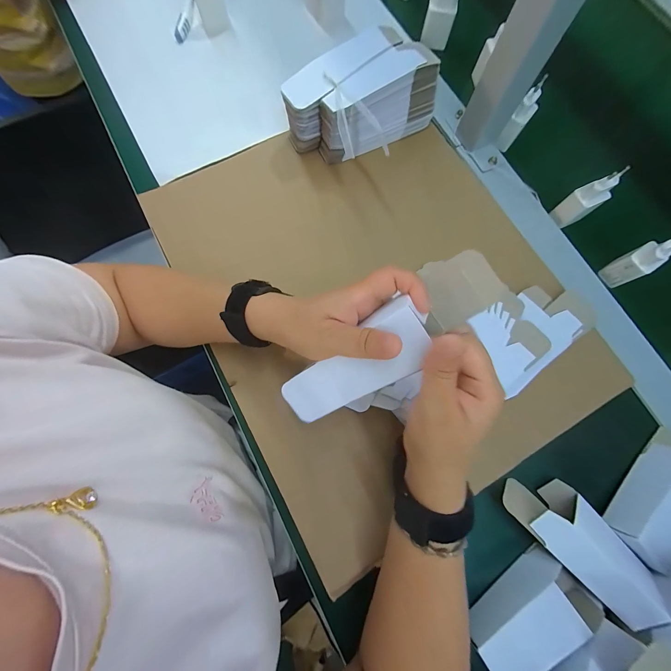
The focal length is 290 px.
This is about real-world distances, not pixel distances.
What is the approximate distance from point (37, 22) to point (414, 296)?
82.1 centimetres

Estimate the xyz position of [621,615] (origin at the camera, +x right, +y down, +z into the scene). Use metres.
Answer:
(0.249, 0.244, 0.255)

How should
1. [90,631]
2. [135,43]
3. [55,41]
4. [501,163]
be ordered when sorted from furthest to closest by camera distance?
[55,41]
[135,43]
[501,163]
[90,631]

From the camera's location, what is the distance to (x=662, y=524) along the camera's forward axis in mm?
269

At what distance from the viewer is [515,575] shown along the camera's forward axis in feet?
0.914

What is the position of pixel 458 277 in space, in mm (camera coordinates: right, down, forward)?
(84, -40, 201)

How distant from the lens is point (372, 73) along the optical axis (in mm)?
316

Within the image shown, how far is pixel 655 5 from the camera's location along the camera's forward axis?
457mm

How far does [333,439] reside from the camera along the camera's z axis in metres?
0.319

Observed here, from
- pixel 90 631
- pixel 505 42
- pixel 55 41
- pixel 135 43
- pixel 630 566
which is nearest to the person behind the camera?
pixel 90 631

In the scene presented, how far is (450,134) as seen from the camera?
401 millimetres

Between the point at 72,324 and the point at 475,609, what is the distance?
0.421m

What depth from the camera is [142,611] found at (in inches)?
5.74

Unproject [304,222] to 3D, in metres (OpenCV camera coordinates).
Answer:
(-0.042, -0.156, 0.405)

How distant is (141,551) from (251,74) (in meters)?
0.593

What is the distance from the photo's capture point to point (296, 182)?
15.18 inches

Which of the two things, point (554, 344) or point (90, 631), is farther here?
point (554, 344)

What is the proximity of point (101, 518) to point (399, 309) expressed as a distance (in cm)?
20.6

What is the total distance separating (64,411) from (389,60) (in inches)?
17.14

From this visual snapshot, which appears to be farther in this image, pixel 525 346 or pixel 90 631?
pixel 525 346

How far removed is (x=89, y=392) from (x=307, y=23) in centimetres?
56.7

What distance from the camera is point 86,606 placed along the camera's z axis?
0.131 meters

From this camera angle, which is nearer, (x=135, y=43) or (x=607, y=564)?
(x=607, y=564)
